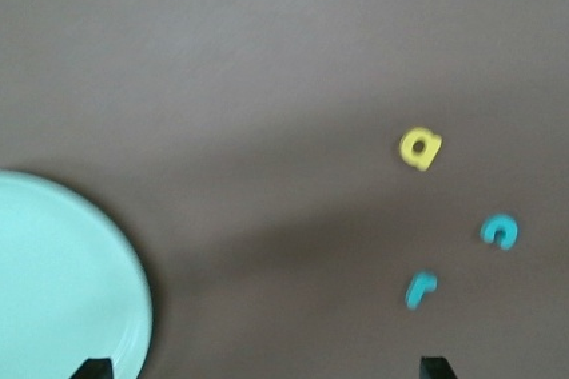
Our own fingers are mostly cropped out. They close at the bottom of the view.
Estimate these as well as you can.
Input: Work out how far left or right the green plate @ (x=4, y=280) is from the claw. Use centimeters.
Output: Left 19.7 centimeters
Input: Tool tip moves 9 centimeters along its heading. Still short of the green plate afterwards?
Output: Yes
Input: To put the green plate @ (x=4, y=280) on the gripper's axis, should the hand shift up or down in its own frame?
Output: Down
